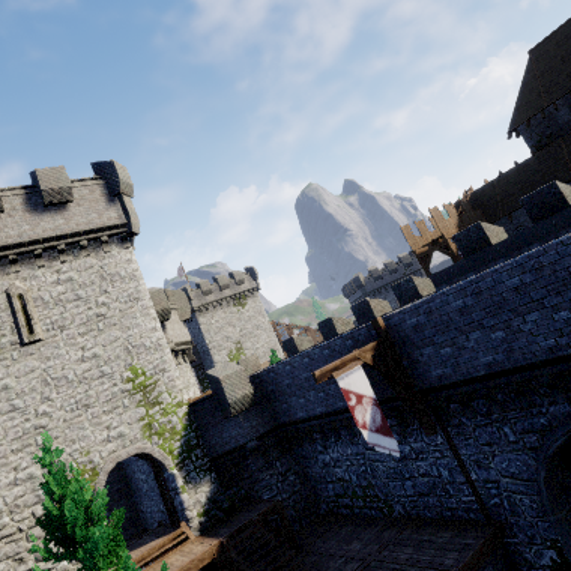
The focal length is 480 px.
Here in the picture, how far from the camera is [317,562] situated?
19.1 metres

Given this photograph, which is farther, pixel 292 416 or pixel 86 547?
pixel 292 416

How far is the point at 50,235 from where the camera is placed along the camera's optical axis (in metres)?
22.0

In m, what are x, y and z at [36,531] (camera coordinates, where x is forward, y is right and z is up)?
(18.74, -9.04, -8.75)

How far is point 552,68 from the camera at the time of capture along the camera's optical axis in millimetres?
35801

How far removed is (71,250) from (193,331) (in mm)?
39495

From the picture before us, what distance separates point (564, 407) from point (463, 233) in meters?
7.14

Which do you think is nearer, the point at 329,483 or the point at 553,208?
the point at 553,208

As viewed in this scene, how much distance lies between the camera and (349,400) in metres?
14.7

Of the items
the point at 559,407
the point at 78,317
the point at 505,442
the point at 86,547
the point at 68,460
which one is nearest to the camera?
the point at 86,547

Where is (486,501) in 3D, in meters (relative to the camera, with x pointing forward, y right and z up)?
(16.17, 6.30, -6.65)

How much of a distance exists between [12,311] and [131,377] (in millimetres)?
5759

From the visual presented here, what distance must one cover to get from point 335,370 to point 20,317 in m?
13.9

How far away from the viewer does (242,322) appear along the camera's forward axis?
6324 cm

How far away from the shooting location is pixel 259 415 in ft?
77.0

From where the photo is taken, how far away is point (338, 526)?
21.5 meters

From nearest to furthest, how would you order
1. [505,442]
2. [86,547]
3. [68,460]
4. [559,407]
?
1. [86,547]
2. [559,407]
3. [505,442]
4. [68,460]

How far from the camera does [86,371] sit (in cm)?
2141

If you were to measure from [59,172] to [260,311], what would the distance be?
4405cm

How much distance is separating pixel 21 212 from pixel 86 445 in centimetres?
1059

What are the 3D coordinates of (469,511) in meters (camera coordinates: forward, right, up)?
(16.78, 5.98, -7.22)

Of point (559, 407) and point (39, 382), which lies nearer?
point (559, 407)

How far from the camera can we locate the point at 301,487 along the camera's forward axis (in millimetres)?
23952
